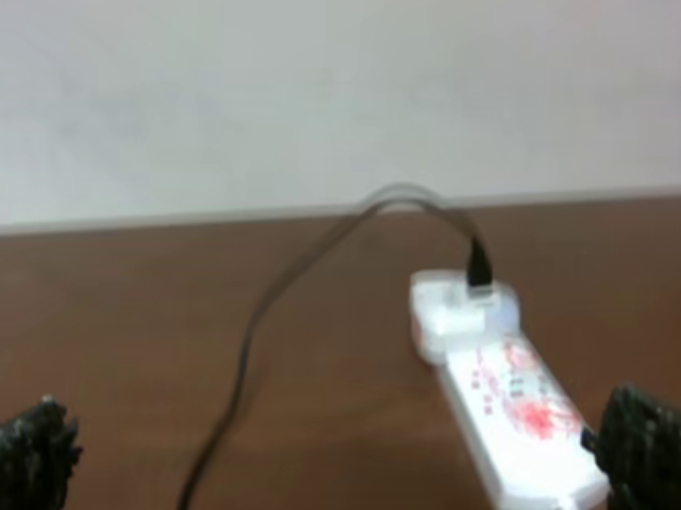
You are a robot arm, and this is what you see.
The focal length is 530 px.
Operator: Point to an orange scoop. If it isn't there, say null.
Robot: null
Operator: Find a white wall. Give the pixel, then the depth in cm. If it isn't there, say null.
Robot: x=291, y=77, 56.2 centimetres
